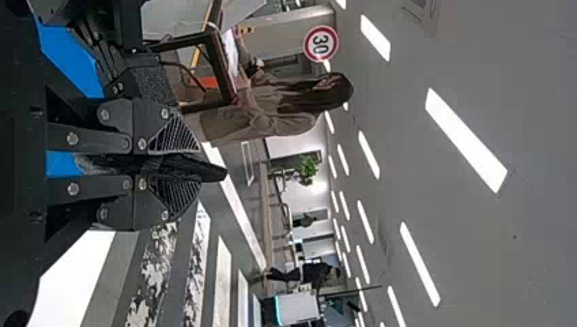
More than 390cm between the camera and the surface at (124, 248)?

No.

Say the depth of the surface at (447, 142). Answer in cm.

Approx. 306.5cm.

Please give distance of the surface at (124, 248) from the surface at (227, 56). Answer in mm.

Approx. 1404mm.

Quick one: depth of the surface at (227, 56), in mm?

Approx. 1369mm.

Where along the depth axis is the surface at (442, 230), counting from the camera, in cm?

Approx. 348.5cm.

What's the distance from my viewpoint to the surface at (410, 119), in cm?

Approx. 394.4cm.

